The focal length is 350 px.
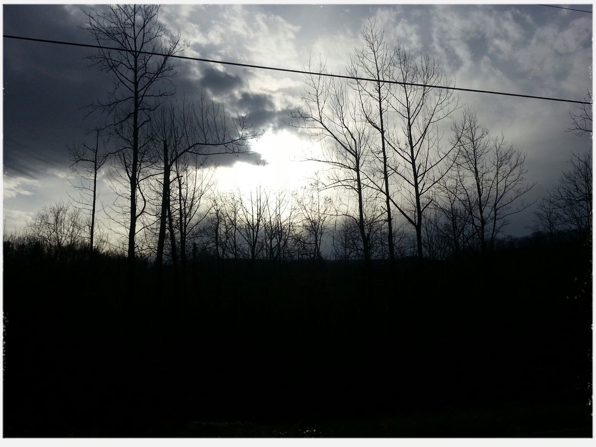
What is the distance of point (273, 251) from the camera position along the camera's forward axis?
1530 inches

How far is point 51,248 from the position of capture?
1134 centimetres

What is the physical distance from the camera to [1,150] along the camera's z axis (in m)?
4.92

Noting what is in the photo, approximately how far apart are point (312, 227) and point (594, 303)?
30.0 metres

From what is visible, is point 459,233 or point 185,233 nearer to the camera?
point 185,233

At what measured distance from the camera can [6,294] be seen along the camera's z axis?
9.40 m

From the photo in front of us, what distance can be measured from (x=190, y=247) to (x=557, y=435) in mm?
19673

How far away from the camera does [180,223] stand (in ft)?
51.3

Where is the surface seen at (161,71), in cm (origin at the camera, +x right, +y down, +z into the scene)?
(-426, -475, 1102)

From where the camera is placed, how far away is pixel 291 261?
3693cm

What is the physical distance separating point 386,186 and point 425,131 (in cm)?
254

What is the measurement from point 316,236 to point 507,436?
29397 mm

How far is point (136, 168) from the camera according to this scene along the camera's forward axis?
37.2 feet

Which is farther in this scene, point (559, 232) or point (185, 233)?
point (559, 232)

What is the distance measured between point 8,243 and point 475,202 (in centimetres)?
2178

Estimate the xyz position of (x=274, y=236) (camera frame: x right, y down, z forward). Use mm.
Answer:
(-2659, 1450, 39853)

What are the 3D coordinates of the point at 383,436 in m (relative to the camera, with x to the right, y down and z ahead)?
(1.70, 4.24, 7.06)

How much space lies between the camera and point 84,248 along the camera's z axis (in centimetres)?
1426

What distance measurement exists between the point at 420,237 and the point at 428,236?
1311cm

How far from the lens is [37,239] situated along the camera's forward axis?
1127cm
